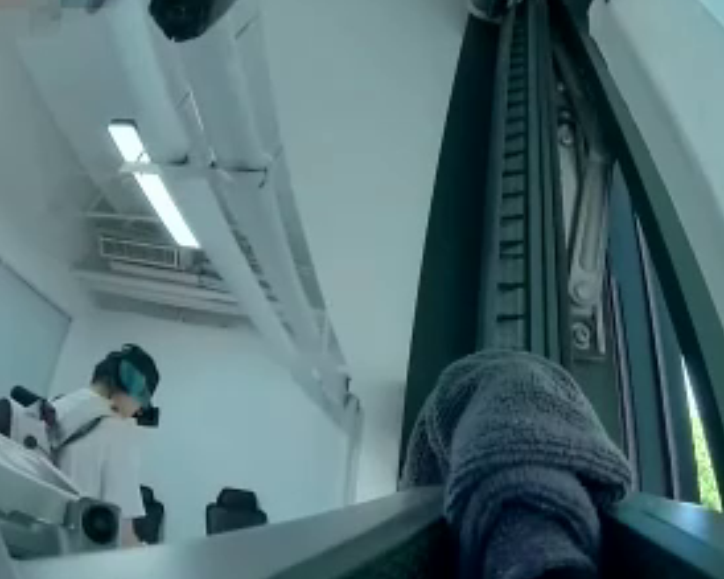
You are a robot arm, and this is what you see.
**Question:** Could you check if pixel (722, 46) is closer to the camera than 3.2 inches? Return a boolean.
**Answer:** false

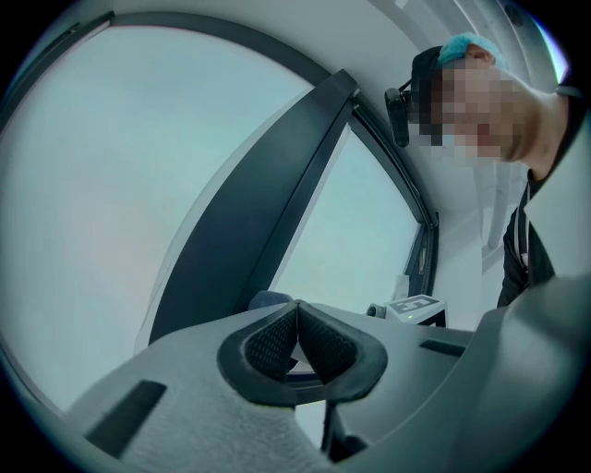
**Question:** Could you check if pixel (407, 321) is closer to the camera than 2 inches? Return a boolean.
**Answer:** false

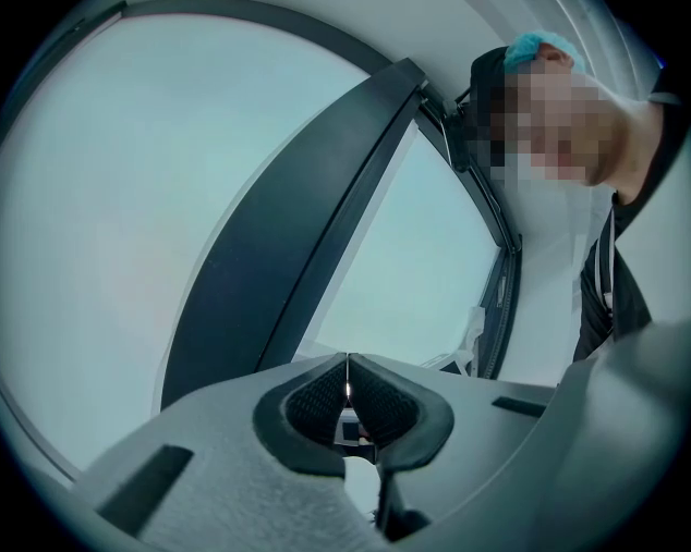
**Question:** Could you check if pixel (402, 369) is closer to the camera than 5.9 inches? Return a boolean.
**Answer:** true

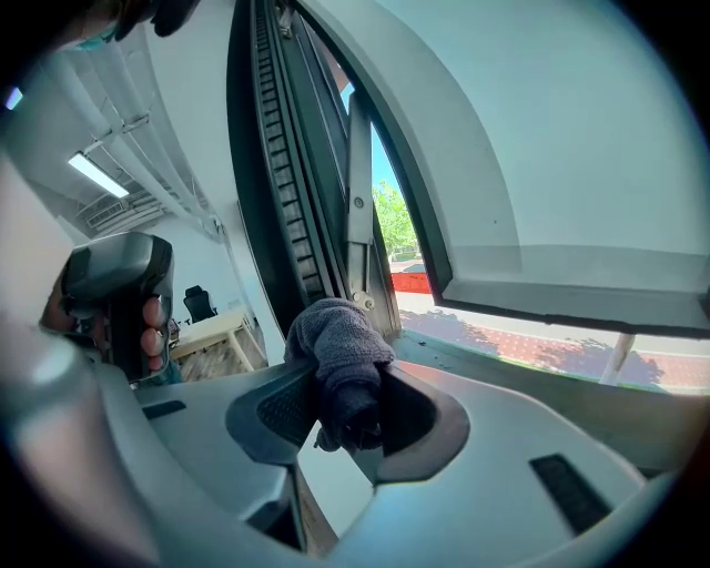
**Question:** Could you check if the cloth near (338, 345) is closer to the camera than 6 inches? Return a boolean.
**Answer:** true

